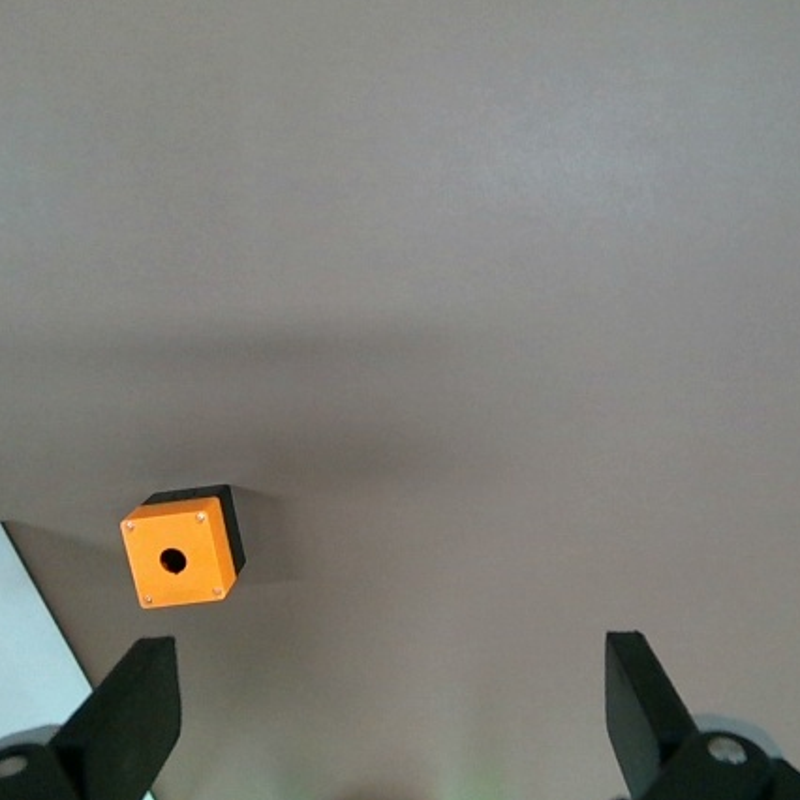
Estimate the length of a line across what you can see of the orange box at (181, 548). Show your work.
Real size ~ 8.9 cm
Edge pixels: (128, 560), (239, 536)
Size in the image = sqrt((239 - 128)**2 + (560 - 536)**2) = 114 px
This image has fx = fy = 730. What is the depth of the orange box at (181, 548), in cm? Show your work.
Depth = focal length * real size / size in the image = 730 * 8.9 / 114 = 57.0 cm
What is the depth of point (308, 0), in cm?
54.9
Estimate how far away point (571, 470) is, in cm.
62.5
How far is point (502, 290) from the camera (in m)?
0.593
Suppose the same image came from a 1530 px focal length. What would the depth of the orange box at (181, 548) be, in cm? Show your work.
Depth = focal length * real size / size in the image = 1530 * 8.9 / 114 = 119.4 cm
